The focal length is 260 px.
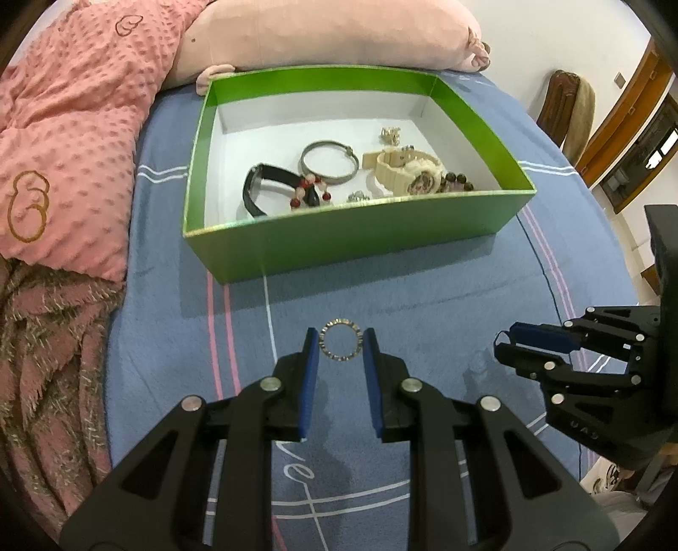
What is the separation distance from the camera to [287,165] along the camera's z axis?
242mm

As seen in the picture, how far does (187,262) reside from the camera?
0.627 ft

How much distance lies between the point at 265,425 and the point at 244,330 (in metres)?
0.125

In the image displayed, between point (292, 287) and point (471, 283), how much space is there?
0.154 m

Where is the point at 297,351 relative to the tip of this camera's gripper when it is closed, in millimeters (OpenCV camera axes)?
(-29, 21, 45)

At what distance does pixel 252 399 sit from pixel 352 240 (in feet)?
0.426

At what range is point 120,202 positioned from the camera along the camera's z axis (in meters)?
0.171

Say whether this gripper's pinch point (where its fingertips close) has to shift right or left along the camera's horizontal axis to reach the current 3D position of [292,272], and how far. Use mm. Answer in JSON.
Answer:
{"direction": "left", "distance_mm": 35}

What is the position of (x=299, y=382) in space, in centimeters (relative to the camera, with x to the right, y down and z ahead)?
(-1.3, 3.7, 8.2)

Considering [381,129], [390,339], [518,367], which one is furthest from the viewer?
[381,129]

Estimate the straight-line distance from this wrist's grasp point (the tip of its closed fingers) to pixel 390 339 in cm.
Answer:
6.9

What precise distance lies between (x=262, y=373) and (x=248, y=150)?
8.63 inches

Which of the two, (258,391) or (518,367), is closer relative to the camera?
(258,391)

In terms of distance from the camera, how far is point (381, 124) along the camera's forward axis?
28.8 cm

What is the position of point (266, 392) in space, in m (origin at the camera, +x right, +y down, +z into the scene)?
(-0.022, 0.038, 0.073)

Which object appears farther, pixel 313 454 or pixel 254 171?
pixel 254 171

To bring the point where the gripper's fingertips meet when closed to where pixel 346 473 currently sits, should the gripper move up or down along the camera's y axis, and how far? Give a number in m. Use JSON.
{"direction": "down", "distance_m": 0.105}

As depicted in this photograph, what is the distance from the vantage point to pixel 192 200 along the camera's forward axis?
139 millimetres

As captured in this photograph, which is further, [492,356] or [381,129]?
[381,129]

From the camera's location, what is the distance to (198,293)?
182mm

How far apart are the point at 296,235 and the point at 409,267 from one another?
0.103 metres

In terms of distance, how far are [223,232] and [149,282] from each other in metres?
0.114

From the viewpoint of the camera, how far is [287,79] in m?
0.222

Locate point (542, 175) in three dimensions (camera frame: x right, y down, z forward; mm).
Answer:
(336, -158, 312)

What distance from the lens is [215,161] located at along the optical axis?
213 mm

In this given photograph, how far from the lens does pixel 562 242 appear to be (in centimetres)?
25.6

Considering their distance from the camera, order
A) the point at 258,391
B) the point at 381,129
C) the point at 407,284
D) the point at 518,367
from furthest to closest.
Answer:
the point at 381,129, the point at 407,284, the point at 518,367, the point at 258,391
